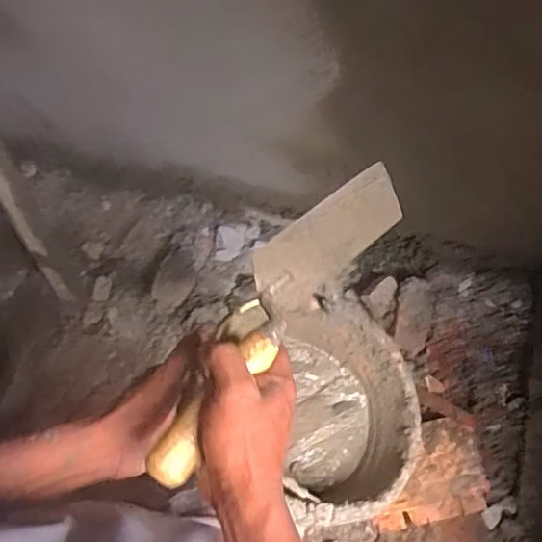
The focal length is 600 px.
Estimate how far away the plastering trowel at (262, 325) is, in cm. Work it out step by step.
Opposite edges: (387, 169), (146, 466)
Actual size ≈ 29.4 cm
Size in the image = √((387 − 146)² + (466 − 169)²) = 382 px
Depth = focal length × actual size / size in the image = 600 × 29.4 / 382 = 46.2 cm
